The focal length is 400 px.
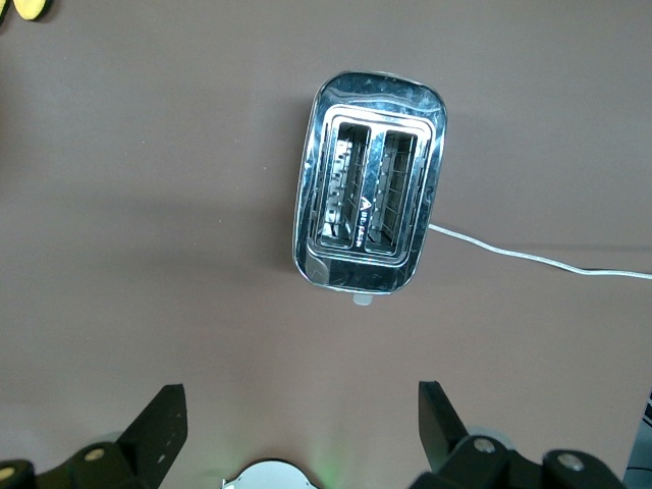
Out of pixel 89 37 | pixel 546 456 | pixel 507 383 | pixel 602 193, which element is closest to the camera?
pixel 546 456

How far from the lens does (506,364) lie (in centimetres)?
69.7

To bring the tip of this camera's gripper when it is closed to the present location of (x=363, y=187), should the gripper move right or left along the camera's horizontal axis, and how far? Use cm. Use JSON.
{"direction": "right", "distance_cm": 5.0}

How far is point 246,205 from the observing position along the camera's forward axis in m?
0.623

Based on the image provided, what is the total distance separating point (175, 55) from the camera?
0.571 meters

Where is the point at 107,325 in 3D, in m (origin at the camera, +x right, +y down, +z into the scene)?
(-0.373, 0.134, 0.661)

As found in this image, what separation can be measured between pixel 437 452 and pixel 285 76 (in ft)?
1.860

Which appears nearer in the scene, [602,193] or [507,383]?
[602,193]

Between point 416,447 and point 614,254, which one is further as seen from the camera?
point 416,447

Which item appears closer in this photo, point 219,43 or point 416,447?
point 219,43

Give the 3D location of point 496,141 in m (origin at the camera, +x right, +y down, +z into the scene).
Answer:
(0.262, -0.164, 0.611)

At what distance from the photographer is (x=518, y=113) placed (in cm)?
60.3

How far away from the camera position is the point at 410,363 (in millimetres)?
692

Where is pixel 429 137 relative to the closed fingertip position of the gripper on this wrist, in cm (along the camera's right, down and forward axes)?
(12.4, -18.2, 27.6)

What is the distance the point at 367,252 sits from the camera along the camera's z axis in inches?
18.38

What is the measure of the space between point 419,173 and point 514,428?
1.834 ft

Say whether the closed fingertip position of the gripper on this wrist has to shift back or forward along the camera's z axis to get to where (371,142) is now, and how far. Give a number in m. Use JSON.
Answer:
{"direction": "forward", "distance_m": 0.273}

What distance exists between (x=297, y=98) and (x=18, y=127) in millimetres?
419

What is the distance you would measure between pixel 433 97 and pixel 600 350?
0.577 m

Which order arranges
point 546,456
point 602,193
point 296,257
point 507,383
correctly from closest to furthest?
1. point 546,456
2. point 296,257
3. point 602,193
4. point 507,383

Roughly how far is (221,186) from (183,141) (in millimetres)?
87

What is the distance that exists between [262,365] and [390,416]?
0.826 ft

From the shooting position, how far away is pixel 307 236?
18.15 inches

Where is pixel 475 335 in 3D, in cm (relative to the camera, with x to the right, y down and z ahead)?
(25.6, 15.6, 68.4)

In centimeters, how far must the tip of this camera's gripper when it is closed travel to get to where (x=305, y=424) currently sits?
61.1

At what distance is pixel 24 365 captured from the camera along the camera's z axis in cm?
67.3

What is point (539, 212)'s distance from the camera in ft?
2.093
